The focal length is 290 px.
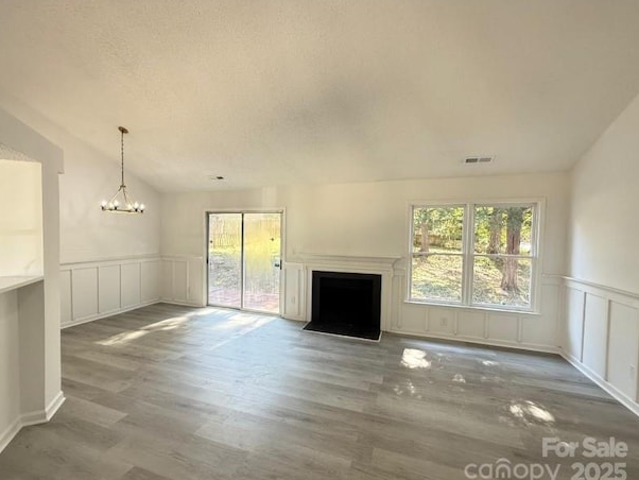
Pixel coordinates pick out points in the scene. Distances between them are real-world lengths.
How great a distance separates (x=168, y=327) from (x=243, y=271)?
1.68 metres

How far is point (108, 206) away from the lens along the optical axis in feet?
13.1

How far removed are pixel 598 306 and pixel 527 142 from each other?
1.95 metres

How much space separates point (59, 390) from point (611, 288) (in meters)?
5.30

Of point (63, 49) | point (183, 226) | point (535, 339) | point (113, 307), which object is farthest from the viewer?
point (183, 226)

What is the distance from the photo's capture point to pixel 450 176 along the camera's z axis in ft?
14.1

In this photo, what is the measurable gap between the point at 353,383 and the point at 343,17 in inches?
127

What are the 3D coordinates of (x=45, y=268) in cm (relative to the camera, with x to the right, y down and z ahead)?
(-216, 22, 220)

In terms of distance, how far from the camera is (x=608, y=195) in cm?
309

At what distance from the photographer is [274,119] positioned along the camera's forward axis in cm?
338

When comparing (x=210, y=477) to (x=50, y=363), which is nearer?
(x=210, y=477)

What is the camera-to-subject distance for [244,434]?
2.13 m

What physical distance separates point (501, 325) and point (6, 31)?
6.34 metres

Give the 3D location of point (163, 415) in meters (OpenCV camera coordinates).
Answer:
(-1.30, 1.46, 2.33)

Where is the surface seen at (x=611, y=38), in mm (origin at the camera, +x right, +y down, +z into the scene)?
(2107, -1451, 2166)

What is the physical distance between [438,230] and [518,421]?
8.63 ft

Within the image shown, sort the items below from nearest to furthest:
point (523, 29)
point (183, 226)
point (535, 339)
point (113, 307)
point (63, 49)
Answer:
point (523, 29) → point (63, 49) → point (535, 339) → point (113, 307) → point (183, 226)

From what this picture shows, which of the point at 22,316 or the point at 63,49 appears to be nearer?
the point at 22,316

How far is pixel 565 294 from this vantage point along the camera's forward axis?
3855 millimetres

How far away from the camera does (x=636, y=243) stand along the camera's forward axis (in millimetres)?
2694

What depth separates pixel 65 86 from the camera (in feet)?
10.2

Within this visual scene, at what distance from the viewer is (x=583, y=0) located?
1.94m

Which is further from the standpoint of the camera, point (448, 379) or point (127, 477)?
point (448, 379)
